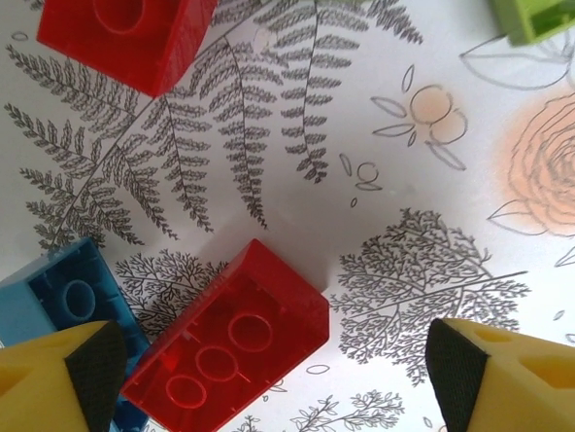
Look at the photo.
The straight-line distance between the gripper tips and the blue brick at (56, 301) is 6.7 cm.
